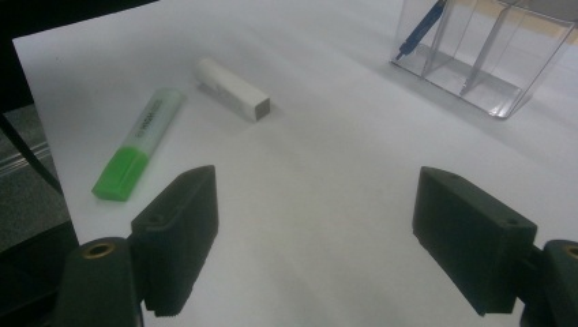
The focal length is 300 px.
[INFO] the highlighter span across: 24 mm
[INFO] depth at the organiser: 241 mm
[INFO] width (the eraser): 24 mm
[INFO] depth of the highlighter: 236 mm
